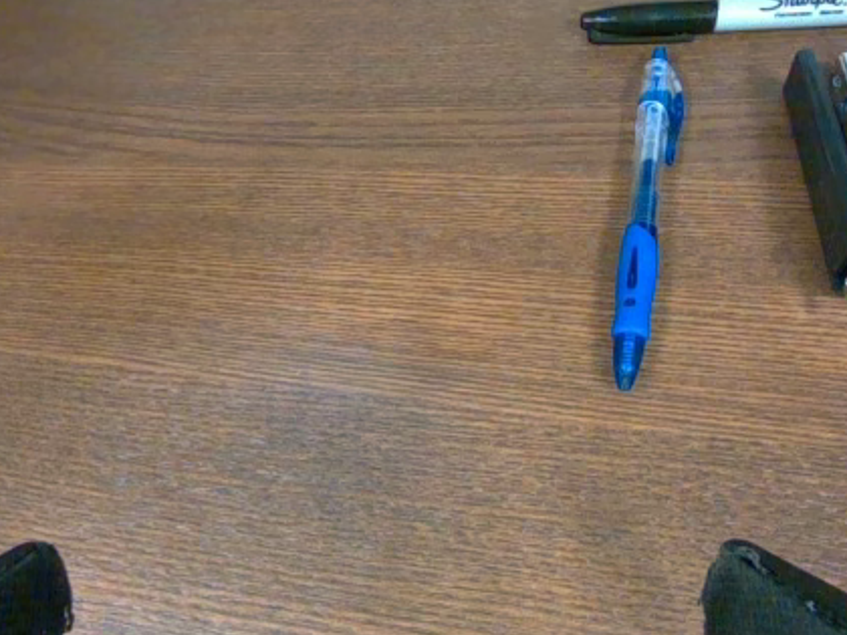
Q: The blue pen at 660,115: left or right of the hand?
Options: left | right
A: right
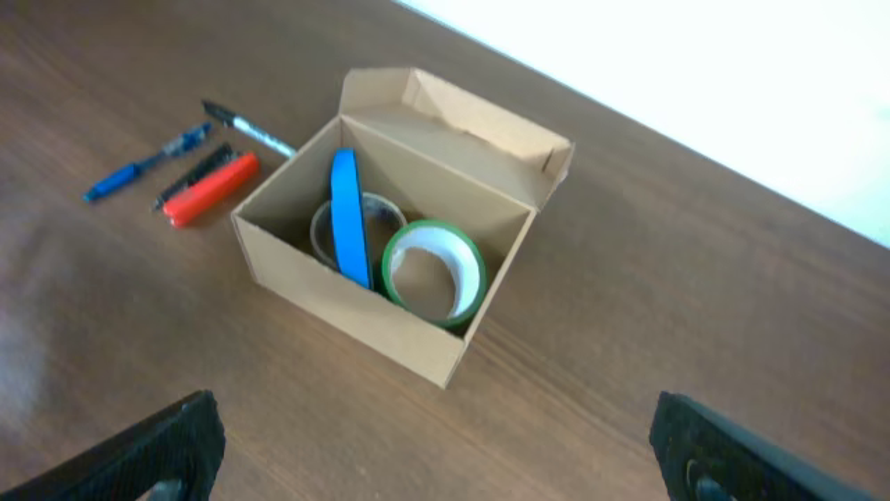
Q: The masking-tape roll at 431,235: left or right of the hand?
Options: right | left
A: left
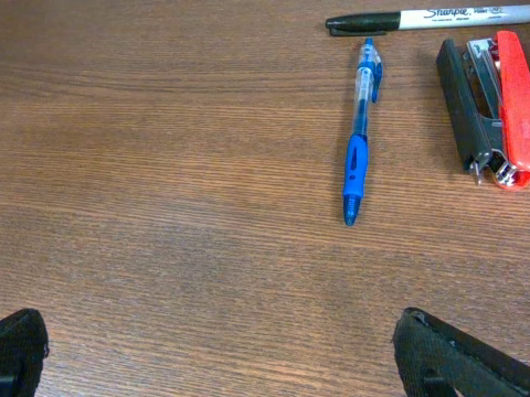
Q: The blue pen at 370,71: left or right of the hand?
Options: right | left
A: right
